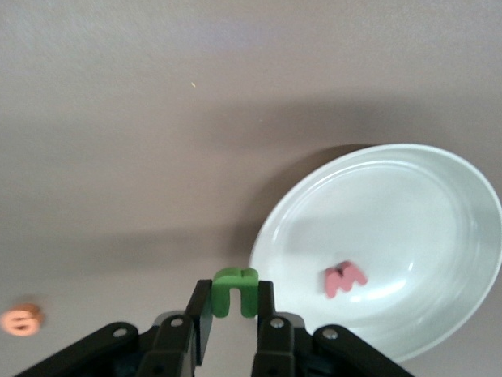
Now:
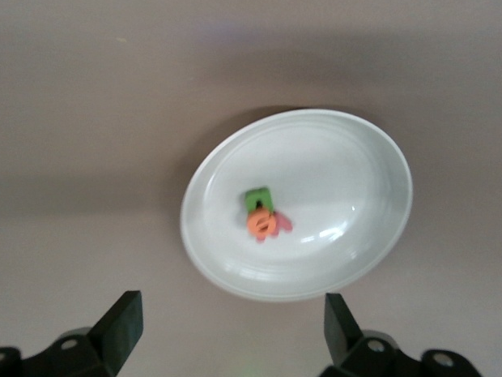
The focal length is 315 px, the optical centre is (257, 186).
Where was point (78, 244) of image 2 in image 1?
[130, 306]
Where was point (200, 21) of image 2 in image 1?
[272, 64]
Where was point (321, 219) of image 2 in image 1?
[396, 267]
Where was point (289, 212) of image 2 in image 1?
[362, 260]
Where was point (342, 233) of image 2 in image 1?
[420, 283]
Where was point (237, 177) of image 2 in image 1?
[307, 223]
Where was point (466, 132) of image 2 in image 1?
out of view
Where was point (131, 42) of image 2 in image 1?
[203, 88]
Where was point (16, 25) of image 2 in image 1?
[95, 80]
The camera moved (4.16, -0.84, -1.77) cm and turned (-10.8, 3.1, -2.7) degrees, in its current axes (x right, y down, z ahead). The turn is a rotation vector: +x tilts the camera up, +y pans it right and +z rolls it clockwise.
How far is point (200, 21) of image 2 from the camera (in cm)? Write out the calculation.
Match in image 1: (272, 64)
Lens distortion: small
Without the rotation = (272, 64) rotated by (10.8, -3.1, 2.7) degrees = (263, -10)
Parallax in x = 263 - 200 = 63 px
Pixels from centre = 263 - 257 = 6 px
Depth = (focal length * move right - pixels from centre * move ahead) / parallax = (315 * 4.16 - 6 * (-1.77)) / 63 = (1310.4 - (-10.62)) / 63 = 1321.02 / 63 = 21.0 cm
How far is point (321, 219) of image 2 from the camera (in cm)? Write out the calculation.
Match in image 1: (396, 267)
Lens distortion: small
Without the rotation = (396, 267) rotated by (10.8, -3.1, 2.7) degrees = (370, 211)
Parallax in x = 370 - 321 = 49 px
Pixels from centre = 370 - 257 = 113 px
Depth = (focal length * move right - pixels from centre * move ahead) / parallax = (315 * 4.16 - 113 * (-1.77)) / 49 = (1310.4 - (-200.01)) / 49 = 1510.41 / 49 = 30.8 cm
